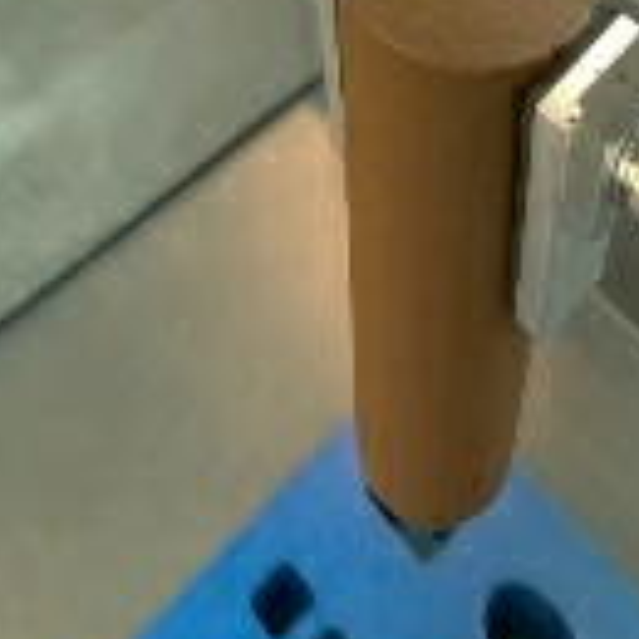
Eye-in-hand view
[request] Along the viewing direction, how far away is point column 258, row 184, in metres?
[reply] About 0.548 metres.
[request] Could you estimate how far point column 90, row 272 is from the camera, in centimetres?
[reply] About 52.9 centimetres.
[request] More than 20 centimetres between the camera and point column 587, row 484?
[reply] Yep.
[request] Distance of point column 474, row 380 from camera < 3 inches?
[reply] Nope.
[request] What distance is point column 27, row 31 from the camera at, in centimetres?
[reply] About 51.1 centimetres.
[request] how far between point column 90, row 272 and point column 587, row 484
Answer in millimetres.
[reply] About 333 millimetres.
